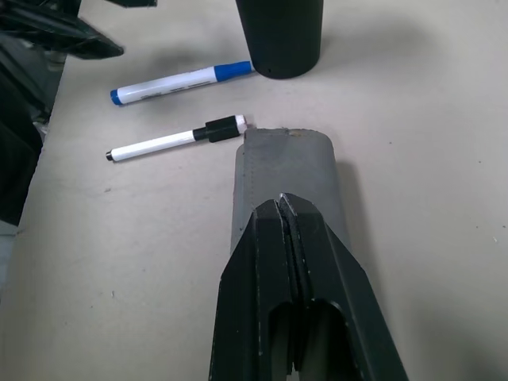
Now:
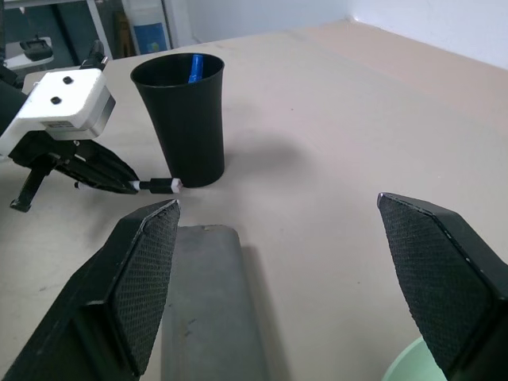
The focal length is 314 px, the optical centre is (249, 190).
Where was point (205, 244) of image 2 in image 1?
[290, 153]
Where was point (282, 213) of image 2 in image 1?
[395, 119]
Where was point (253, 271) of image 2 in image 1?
[349, 193]
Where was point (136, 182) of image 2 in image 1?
moved
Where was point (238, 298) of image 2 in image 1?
[331, 230]
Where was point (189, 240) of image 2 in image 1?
[268, 147]
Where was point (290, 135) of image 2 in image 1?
[413, 10]
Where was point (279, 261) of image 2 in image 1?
[386, 184]
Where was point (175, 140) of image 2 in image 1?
[255, 10]
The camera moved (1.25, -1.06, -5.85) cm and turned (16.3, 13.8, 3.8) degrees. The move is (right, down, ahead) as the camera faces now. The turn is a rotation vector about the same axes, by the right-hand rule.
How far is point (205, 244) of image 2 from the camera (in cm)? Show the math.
In image 1: (290, 153)
Lens distortion: small
With the camera's turn undone = (290, 153) rotated by (-16.3, -13.8, -3.8) degrees = (214, 243)
Parallax in x = 214 - 205 = 9 px, too small to triangulate
Depth by eye ~ 22.6 cm
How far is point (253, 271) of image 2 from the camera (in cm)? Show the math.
In image 1: (349, 193)
Lens distortion: small
With the camera's turn undone = (349, 193) rotated by (-16.3, -13.8, -3.8) degrees = (275, 279)
Parallax in x = 275 - 253 = 22 px
Pixels from centre = 275 - 249 = 26 px
Depth = (focal length * move right - pixels from centre * move ahead) / parallax = (314 * 1.25 - 26 * (-5.85)) / 22 = (392.5 - (-152.1)) / 22 = 544.6 / 22 = 24.8 cm
